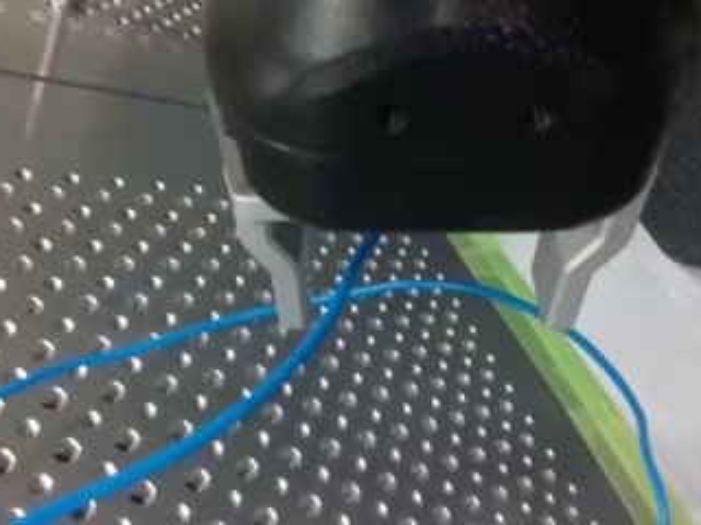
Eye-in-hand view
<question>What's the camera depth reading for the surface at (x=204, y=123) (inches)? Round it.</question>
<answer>15</answer>
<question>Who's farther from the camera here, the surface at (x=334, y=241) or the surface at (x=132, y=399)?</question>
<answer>surface at (x=334, y=241)</answer>
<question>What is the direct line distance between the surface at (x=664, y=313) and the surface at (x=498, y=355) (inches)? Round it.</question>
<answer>10</answer>
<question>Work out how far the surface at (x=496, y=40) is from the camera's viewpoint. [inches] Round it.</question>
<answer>3</answer>
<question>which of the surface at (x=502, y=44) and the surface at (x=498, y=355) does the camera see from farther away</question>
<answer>surface at (x=498, y=355)</answer>
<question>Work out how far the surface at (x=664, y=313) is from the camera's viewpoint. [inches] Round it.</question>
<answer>22</answer>
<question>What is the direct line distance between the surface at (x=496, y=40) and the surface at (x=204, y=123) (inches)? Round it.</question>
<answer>13</answer>
